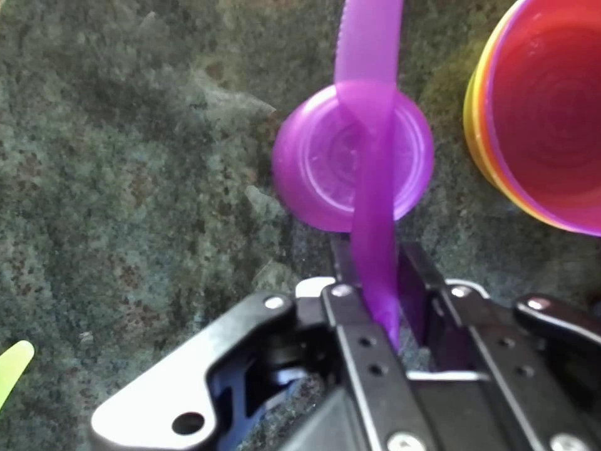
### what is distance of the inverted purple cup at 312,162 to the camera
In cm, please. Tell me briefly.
Estimated at 17.2 centimeters.

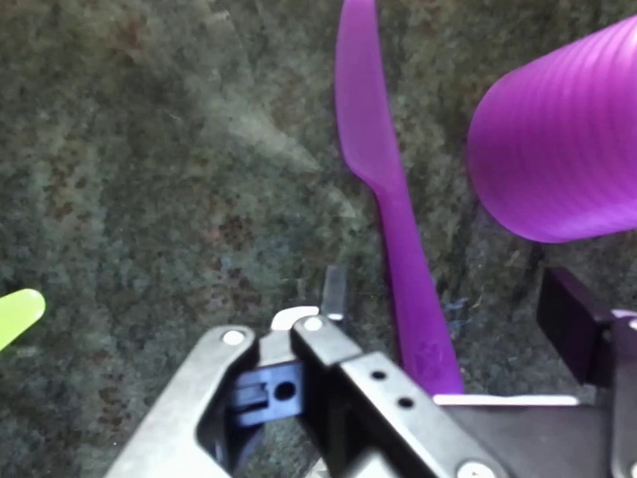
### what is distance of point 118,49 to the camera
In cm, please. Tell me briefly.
Estimated at 18.6 centimeters.

